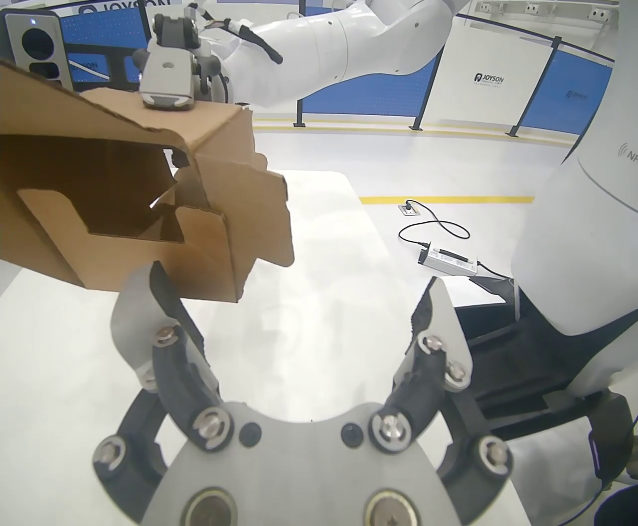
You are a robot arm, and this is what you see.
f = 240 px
[request] Estimate depth: point (x=492, y=196).
[reply] 1843 mm
[request] What's the range from the camera to point (x=108, y=168)?
[reply] 120 mm
[request] How far does point (x=401, y=300) lie from the point of view of this shot?
[reply] 351 mm
[request] please estimate depth for point (x=425, y=113)
[reply] 2818 mm
